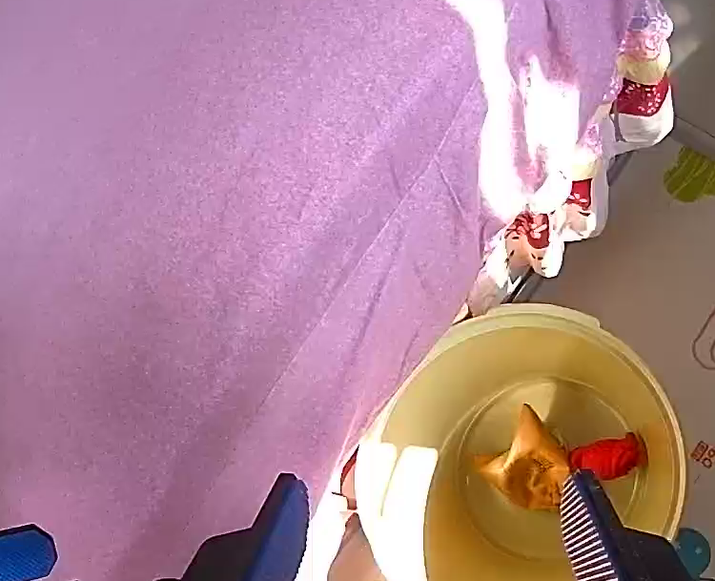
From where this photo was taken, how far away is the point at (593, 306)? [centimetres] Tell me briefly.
I'd say 70.2 centimetres.
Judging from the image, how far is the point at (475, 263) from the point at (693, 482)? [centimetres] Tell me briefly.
I'd say 42.7 centimetres.
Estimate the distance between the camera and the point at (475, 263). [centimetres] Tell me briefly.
Roughly 43.6 centimetres.
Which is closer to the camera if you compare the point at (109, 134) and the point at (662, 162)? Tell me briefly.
The point at (109, 134) is nearer.
